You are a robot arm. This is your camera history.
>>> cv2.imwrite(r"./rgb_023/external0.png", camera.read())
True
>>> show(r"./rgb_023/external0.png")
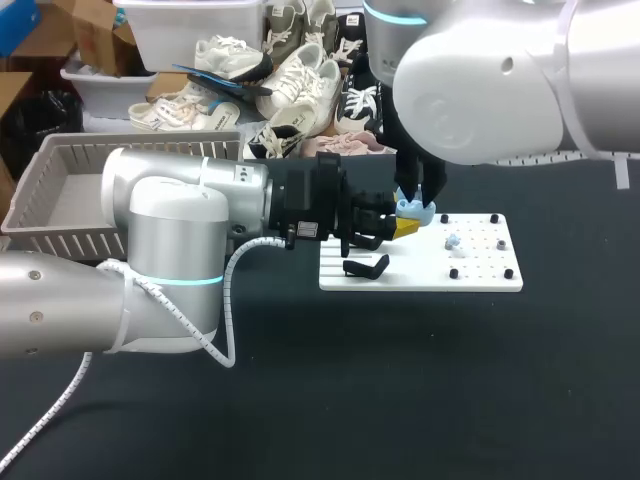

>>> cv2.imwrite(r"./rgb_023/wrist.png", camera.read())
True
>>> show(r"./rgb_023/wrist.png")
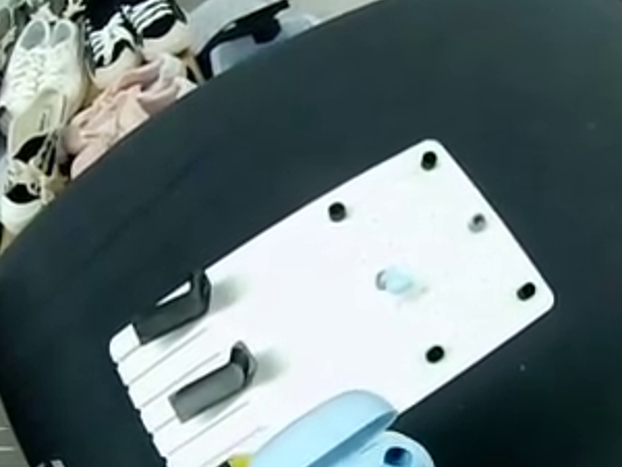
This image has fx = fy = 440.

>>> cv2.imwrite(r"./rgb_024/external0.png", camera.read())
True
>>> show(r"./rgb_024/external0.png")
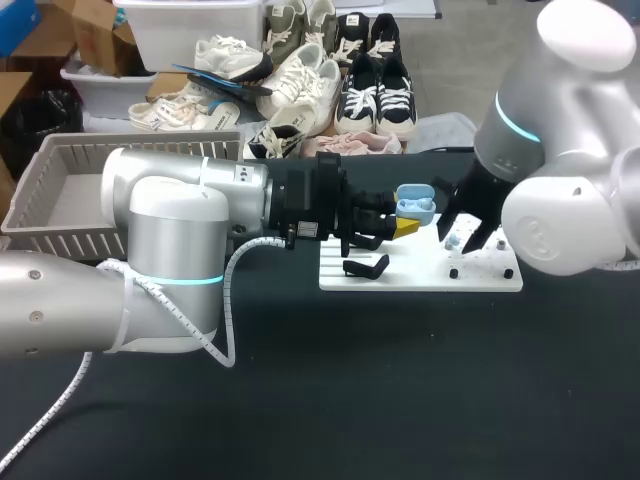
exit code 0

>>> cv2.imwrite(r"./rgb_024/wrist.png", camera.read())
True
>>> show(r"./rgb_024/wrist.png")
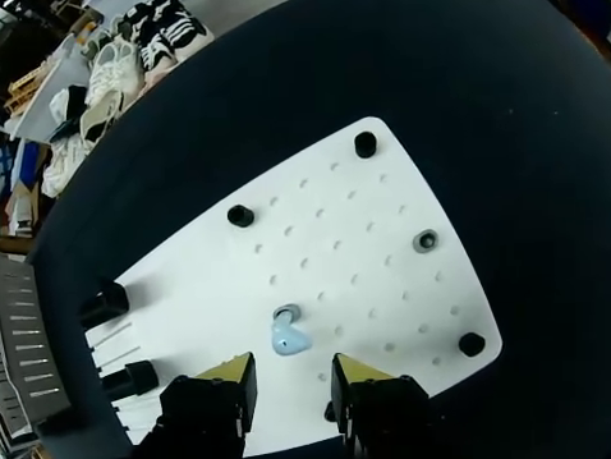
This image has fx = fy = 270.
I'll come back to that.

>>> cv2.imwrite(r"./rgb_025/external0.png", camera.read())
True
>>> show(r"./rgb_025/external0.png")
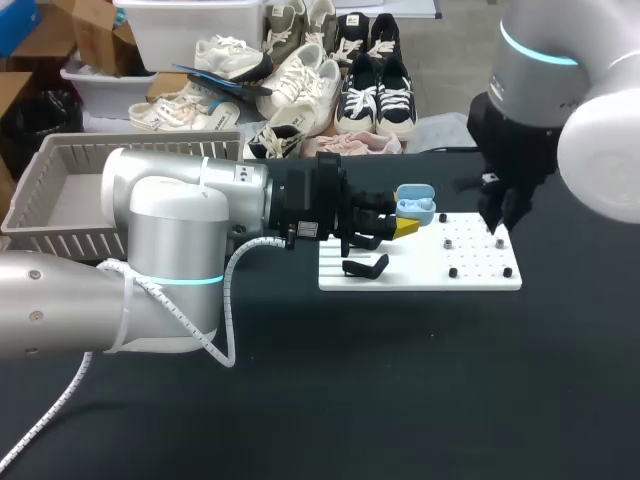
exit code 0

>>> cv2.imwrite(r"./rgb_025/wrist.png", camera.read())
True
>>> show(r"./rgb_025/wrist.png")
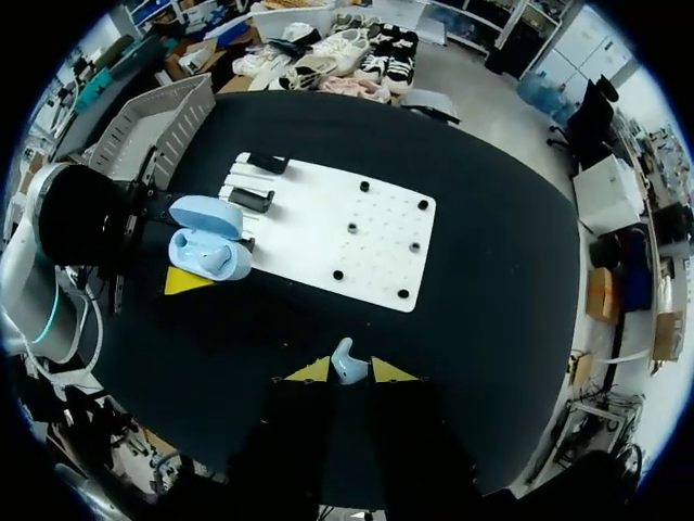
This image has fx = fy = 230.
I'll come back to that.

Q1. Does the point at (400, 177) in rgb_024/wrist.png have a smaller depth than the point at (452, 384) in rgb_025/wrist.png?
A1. yes

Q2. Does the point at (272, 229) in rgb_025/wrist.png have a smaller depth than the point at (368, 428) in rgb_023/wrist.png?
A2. no

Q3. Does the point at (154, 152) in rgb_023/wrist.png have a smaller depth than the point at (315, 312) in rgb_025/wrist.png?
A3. no

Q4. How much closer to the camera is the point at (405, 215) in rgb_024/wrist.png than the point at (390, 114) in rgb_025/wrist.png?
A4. 0.180 metres

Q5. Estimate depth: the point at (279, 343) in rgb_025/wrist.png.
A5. 0.265 metres

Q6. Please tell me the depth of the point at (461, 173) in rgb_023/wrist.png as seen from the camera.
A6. 0.320 metres

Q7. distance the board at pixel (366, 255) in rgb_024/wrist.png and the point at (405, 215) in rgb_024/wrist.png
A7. 0.030 metres

